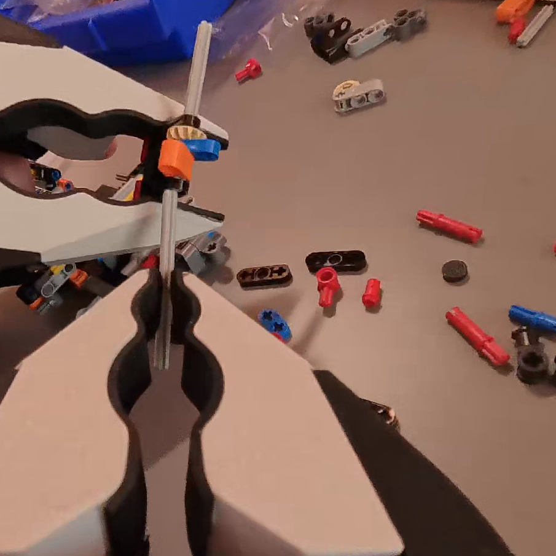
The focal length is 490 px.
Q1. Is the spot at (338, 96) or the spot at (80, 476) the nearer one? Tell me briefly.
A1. The nearer one is the spot at (80, 476).

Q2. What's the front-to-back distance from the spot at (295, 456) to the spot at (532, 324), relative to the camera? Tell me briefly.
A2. Around 95 mm deeper.

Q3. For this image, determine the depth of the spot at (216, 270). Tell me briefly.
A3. The depth is 231 mm.

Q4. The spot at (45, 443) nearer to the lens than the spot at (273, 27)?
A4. yep

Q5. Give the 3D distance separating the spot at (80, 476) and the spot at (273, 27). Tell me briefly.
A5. 315 mm or so.

